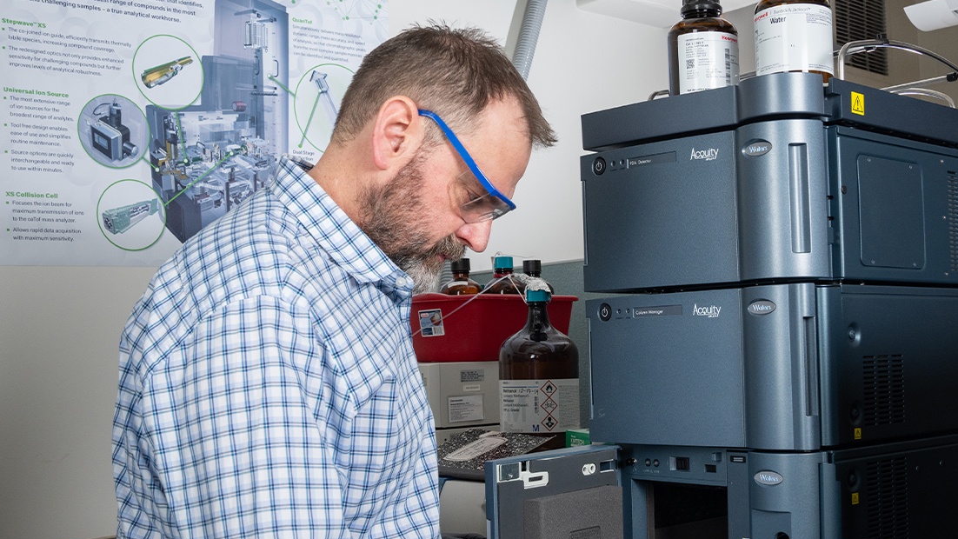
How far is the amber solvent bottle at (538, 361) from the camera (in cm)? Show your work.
Edge pixels: (537, 289), (539, 432)
Physical size ≈ 23.2 cm
Apparent size = sqrt((539 - 537)^2 + (432 - 289)^2) = 143 px
Focal length ≈ 1050 px
Depth = focal length * physical size / apparent size = 1050 * 23.2 / 143 = 170.3 cm
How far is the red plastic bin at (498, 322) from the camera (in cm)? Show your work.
Edge pixels: (411, 327), (566, 327)
Physical size ≈ 27.9 cm
Apparent size = 566 - 411 = 155 px
Depth = focal length * physical size / apparent size = 1050 * 27.9 / 155 = 189.0 cm
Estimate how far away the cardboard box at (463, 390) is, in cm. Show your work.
Edge pixels: (426, 394), (498, 394)
Physical size ≈ 13.5 cm
Apparent size = 498 - 426 = 72 px
Depth = focal length * physical size / apparent size = 1050 * 13.5 / 72 = 196.9 cm
